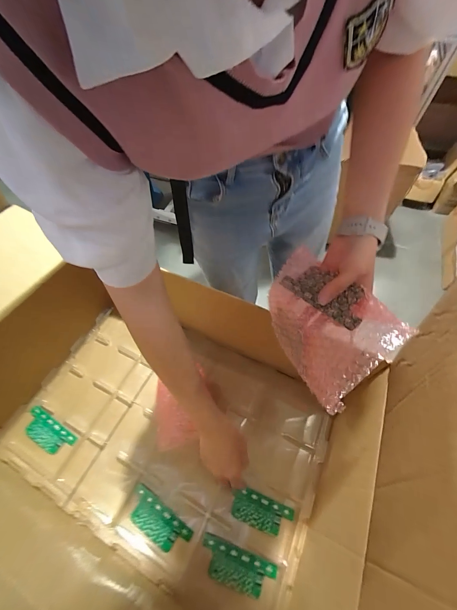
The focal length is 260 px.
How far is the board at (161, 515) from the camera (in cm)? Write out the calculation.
Opposite edges: (135, 489), (189, 541)
True size ≈ 14.4 cm
Apparent size = √((189 - 135)² + (541 - 489)²) = 75 px
Distance = focal length × true size / apparent size = 260 × 14.4 / 75 = 49.9 cm
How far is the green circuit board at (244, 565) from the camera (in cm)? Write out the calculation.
Opposite edges: (202, 543), (275, 578)
True size ≈ 14.3 cm
Apparent size = √((275 - 202)² + (578 - 543)²) = 81 px
Distance = focal length × true size / apparent size = 260 × 14.3 / 81 = 45.9 cm
